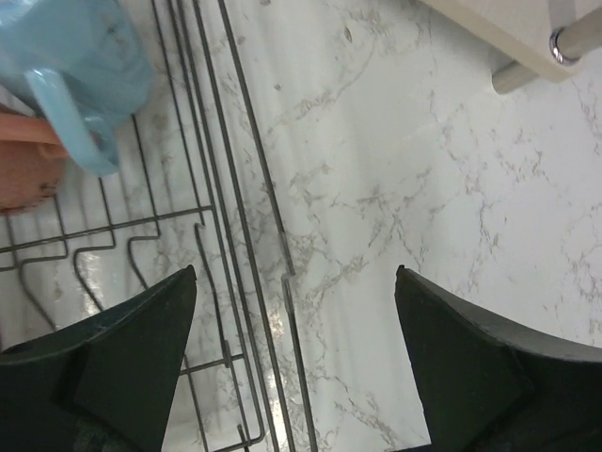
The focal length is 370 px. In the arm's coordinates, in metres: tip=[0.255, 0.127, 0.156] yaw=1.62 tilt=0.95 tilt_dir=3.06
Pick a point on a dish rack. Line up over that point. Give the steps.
Dish rack: pixel (122, 225)
Spot straight below the gripper: (262, 266)
Gap right in the picture ≈ -0.105 m
Gap up in the picture ≈ 0.031 m
Picture right, in the arm's axes = (cos(yaw), sin(yaw)) = (cos(1.62), sin(1.62)) = (-0.049, 0.999)
Picture up, in the arm's axes = (-sin(yaw), cos(yaw)) = (-0.999, -0.049)
Move = gap right · picture right + gap up · picture up = -0.105 · (-0.049, 0.999) + 0.031 · (-0.999, -0.049) = (-0.026, -0.106) m
New position = tip + move = (0.255, 0.127) + (-0.026, -0.106) = (0.229, 0.021) m
Length of the move = √((-0.026)² + (-0.106)²) = 0.109 m
Lined up before the move (within 0.02 m)? 0.109 ≥ 0.02, so no
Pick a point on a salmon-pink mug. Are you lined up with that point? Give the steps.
Salmon-pink mug: pixel (34, 154)
Spot straight below the gripper: (262, 266)
Gap right in the picture ≈ -0.137 m
Gap up in the picture ≈ 0.067 m
Picture right, in the arm's axes = (cos(yaw), sin(yaw)) = (cos(1.62), sin(1.62)) = (-0.049, 0.999)
Picture up, in the arm's axes = (-sin(yaw), cos(yaw)) = (-0.999, -0.049)
Move = gap right · picture right + gap up · picture up = -0.137 · (-0.049, 0.999) + 0.067 · (-0.999, -0.049) = (-0.060, -0.140) m
New position = tip + move = (0.255, 0.127) + (-0.060, -0.140) = (0.195, -0.013) m
Length of the move = √((-0.060)² + (-0.140)²) = 0.152 m
Lined up (within 0.02 m)? 0.152 ≥ 0.02, so no
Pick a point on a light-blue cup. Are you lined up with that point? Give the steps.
Light-blue cup: pixel (73, 60)
Spot straight below the gripper: (262, 266)
Gap right in the picture ≈ -0.099 m
Gap up in the picture ≈ 0.100 m
Picture right, in the arm's axes = (cos(yaw), sin(yaw)) = (cos(1.62), sin(1.62)) = (-0.049, 0.999)
Picture up, in the arm's axes = (-sin(yaw), cos(yaw)) = (-0.999, -0.049)
Move = gap right · picture right + gap up · picture up = -0.099 · (-0.049, 0.999) + 0.100 · (-0.999, -0.049) = (-0.095, -0.104) m
New position = tip + move = (0.255, 0.127) + (-0.095, -0.104) = (0.160, 0.023) m
Length of the move = √((-0.095)² + (-0.104)²) = 0.141 m
Lined up (within 0.02 m)? 0.141 ≥ 0.02, so no
